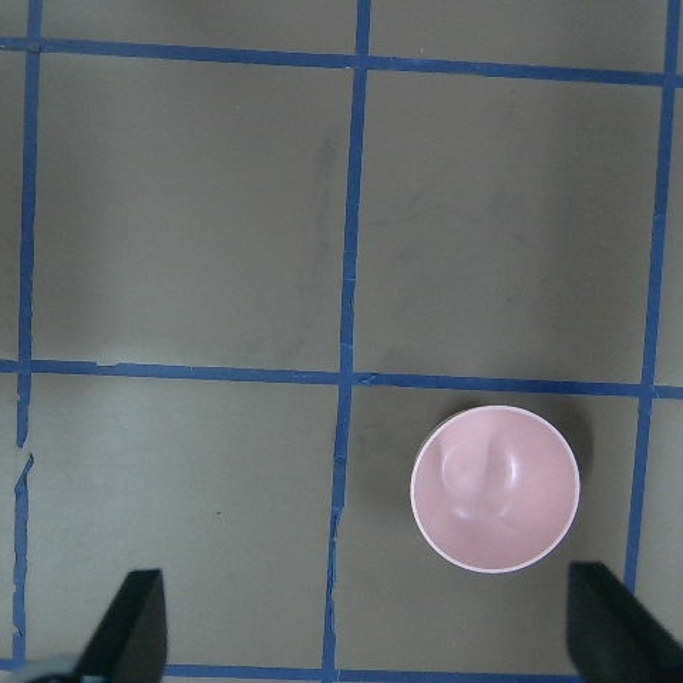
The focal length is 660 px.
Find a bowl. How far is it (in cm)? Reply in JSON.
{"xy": [495, 475], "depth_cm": 51.1}
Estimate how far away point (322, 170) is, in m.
0.492
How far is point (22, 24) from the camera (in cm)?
47.8
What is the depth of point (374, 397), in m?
0.507
